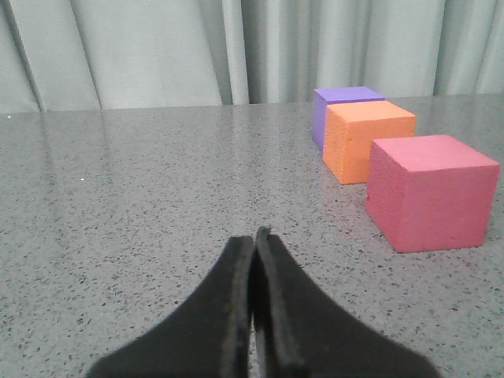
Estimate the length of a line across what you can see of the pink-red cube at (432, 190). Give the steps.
Physical size ≈ 8.3 cm
Endpoints: (432, 135), (432, 250)
Size in the image = 250 − 135 = 115 px
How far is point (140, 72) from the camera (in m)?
0.615
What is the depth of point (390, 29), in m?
0.616
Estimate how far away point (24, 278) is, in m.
0.246
